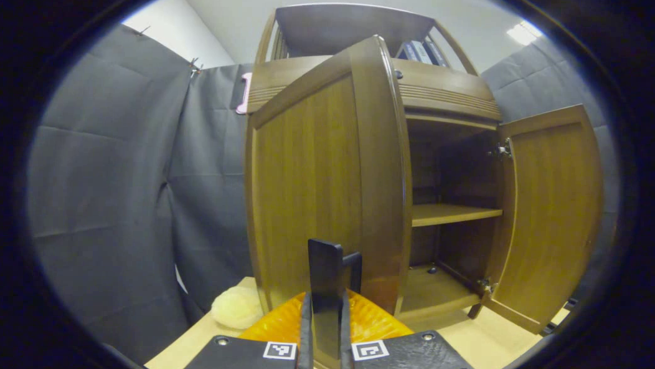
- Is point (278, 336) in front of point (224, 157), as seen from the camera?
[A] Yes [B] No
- A
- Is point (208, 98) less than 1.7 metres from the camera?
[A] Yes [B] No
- A
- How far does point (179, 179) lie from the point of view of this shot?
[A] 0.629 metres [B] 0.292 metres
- A
